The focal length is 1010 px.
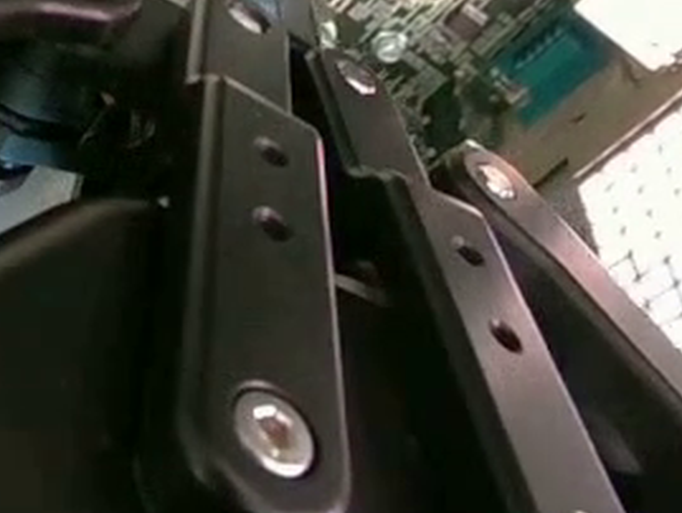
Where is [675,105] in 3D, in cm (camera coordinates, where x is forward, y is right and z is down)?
(20.9, 6.5, -3.0)

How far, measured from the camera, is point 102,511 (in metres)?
0.07

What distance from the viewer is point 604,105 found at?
22.4 cm

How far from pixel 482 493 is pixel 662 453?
36 mm

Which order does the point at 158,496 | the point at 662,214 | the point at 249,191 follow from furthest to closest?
1. the point at 662,214
2. the point at 249,191
3. the point at 158,496

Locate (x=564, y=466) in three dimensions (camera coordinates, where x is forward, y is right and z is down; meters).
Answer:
(0.087, 0.017, 0.016)

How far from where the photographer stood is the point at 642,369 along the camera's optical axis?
0.12 metres

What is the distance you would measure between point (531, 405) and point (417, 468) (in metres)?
0.01

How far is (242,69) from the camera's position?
0.377ft

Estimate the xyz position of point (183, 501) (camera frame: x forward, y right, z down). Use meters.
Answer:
(0.066, -0.010, 0.016)

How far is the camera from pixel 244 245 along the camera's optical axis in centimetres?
8.6

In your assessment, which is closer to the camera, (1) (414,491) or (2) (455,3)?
(1) (414,491)

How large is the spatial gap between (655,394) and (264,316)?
5.2 cm

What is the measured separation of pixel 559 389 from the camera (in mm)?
97

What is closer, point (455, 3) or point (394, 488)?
point (394, 488)

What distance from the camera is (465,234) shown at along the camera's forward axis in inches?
4.33

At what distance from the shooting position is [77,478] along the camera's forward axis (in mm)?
67

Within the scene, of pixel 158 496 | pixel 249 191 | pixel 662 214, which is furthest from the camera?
pixel 662 214

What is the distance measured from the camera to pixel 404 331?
0.10m

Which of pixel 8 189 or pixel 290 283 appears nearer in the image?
pixel 290 283

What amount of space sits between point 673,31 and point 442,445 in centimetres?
14.2
